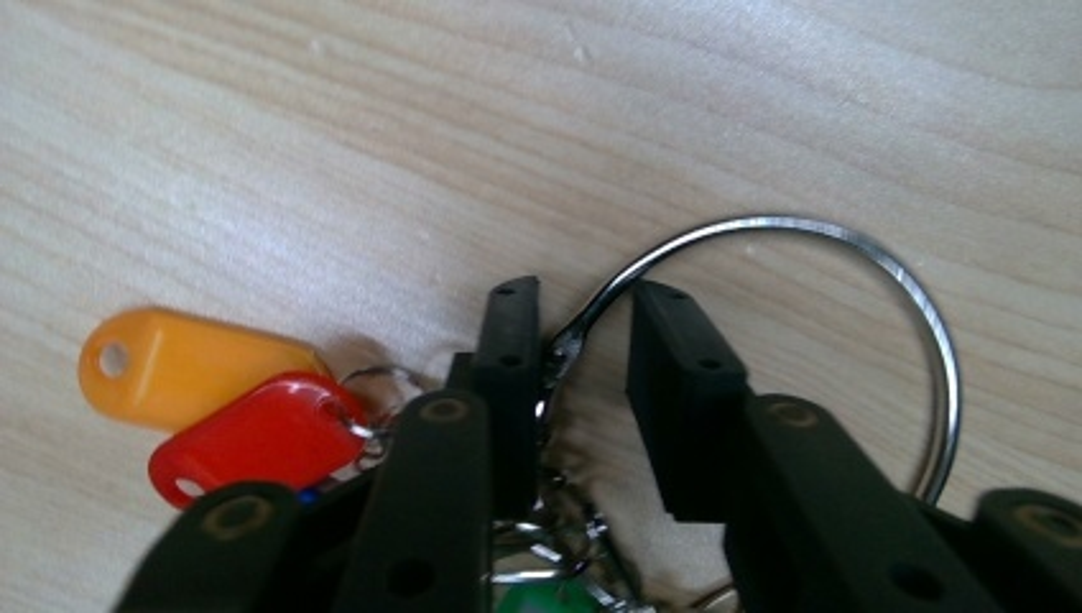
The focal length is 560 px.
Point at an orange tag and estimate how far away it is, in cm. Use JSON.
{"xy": [192, 366], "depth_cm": 10.5}
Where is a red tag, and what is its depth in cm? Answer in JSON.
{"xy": [259, 443], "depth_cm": 9.9}
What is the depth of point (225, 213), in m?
0.105
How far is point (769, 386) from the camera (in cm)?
11.2
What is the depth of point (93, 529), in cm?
12.0
